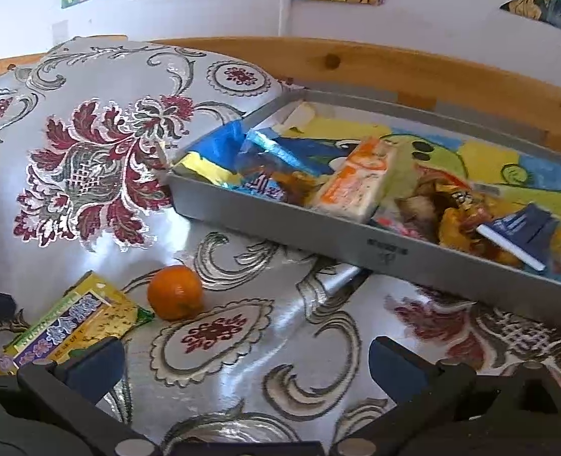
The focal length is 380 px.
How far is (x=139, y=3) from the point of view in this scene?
0.570m

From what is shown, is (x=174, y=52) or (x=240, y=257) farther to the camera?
(x=174, y=52)

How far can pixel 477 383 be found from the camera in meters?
0.078

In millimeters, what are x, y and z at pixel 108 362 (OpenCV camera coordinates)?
(-54, 42, 105)

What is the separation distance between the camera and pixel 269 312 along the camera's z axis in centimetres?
21.1

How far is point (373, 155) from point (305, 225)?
0.332 feet

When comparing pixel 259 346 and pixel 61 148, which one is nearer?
pixel 259 346

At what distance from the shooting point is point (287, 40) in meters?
0.442

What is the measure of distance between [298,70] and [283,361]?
375 mm

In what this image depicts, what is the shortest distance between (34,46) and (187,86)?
2.324 ft

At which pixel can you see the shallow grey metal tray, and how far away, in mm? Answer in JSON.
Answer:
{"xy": [344, 236], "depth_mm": 227}

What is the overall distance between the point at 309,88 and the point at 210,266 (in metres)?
0.287

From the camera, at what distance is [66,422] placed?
5.4 cm

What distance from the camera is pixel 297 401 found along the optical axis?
0.555ft

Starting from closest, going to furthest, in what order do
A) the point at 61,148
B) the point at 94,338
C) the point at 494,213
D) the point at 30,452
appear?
the point at 30,452, the point at 94,338, the point at 494,213, the point at 61,148

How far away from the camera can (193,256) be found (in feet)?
0.919

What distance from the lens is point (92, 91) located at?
1.100 ft

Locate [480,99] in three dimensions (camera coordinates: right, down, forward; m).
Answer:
(0.232, -0.148, 0.374)
